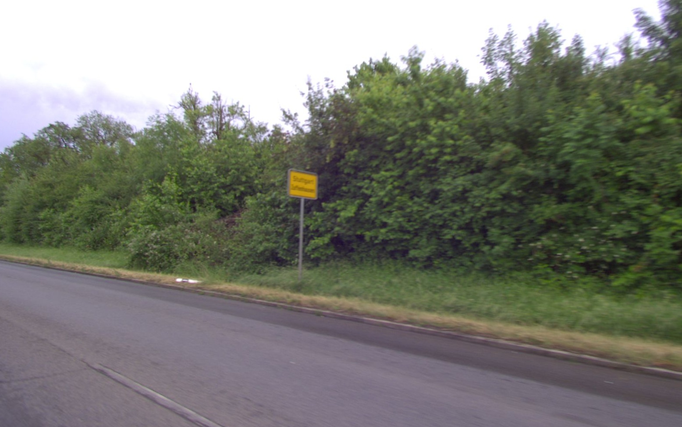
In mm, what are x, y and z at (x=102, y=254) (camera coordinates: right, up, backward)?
(-11729, -1967, -21189)

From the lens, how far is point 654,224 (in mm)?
8848

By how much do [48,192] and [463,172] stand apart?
3297cm

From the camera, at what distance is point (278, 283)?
12.0 metres

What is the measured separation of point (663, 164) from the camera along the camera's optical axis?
8.52 m

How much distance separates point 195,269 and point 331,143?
635 cm

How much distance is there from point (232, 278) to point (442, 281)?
6656 millimetres

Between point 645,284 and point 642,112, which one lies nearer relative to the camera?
point 645,284

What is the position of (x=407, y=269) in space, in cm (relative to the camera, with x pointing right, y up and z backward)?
(171, -139, -1128)

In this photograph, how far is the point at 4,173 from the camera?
51331 mm

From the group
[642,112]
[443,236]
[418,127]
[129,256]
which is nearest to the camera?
[642,112]

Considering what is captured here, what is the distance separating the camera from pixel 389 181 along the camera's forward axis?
474 inches

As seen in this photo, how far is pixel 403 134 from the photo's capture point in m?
11.7

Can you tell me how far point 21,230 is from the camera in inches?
1401

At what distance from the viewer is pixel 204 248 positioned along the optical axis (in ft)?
54.7

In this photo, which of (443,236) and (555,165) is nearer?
(555,165)

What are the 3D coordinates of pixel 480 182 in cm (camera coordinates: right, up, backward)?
(340, 73, -1080)

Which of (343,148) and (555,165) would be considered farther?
(343,148)

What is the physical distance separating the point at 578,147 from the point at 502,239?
2.49 m

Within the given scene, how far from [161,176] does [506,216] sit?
56.1ft

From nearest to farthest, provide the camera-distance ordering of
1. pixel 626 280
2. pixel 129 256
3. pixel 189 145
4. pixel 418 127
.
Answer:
pixel 626 280 < pixel 418 127 < pixel 129 256 < pixel 189 145

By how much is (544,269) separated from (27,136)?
183 ft

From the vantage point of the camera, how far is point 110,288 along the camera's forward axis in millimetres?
11206
